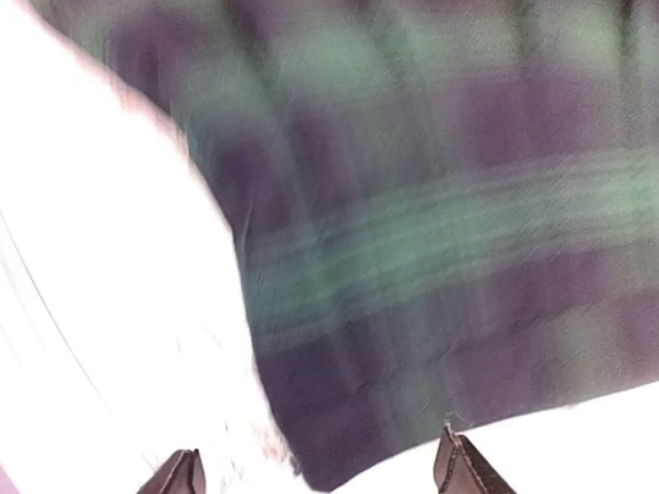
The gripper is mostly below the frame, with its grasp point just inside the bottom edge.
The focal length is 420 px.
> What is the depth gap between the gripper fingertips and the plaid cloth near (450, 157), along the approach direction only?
Approximately 9.9 centimeters.
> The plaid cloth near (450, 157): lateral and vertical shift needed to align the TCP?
5.8 centimeters to the right / 5.4 centimeters up.
